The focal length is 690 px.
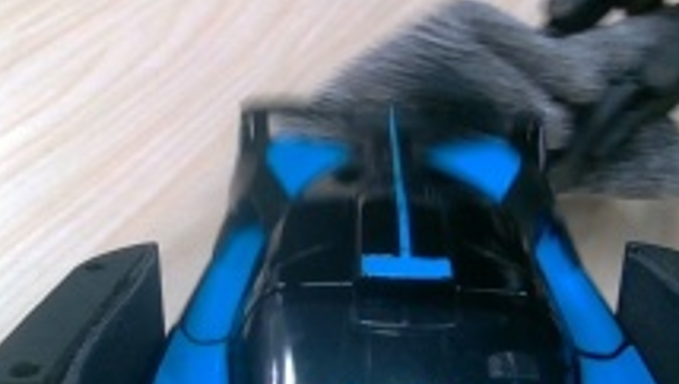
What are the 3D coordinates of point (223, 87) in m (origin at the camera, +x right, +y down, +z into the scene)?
(-0.055, -0.049, 0.329)

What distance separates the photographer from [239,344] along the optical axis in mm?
78

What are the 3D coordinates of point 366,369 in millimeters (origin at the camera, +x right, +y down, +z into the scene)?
(3, 19, 73)

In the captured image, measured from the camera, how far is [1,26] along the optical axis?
1.149 feet

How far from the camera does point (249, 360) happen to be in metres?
0.076

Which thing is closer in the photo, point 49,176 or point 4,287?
point 4,287

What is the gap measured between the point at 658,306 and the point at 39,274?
0.208 meters

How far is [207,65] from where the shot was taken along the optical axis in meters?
0.341

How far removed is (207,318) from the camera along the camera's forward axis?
84 mm

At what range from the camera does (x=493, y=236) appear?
8.9 centimetres

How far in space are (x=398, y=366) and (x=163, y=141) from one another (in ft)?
0.788

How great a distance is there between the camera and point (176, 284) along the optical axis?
0.236 metres

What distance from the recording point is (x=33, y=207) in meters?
0.258

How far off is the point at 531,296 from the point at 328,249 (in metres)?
0.025

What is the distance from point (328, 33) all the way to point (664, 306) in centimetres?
31.3

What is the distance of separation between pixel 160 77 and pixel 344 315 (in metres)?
0.275

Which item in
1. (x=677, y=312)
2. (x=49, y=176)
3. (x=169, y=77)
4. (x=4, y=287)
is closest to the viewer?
(x=677, y=312)

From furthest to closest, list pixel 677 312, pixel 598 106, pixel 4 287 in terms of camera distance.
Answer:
pixel 4 287 → pixel 598 106 → pixel 677 312

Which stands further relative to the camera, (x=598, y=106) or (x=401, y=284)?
(x=598, y=106)

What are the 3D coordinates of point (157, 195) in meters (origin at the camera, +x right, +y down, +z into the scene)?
(-0.072, 0.001, 0.269)

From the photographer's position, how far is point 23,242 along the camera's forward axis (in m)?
0.244

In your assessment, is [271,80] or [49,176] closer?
[49,176]
